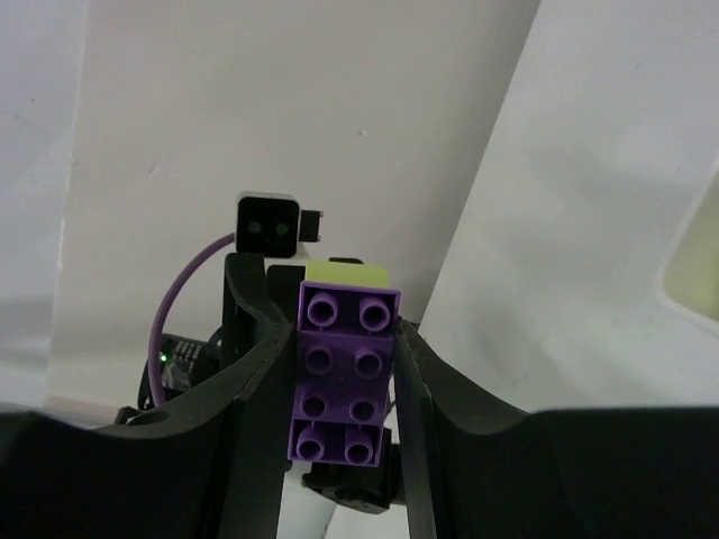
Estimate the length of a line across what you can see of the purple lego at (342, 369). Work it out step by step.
True size ≈ 6.0 cm
Edge pixels: (334, 463), (350, 286)
Size in the image = √((350 − 334)² + (463 − 286)²) = 178 px
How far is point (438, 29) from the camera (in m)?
0.620
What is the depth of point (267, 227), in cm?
30.3
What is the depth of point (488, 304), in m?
0.502
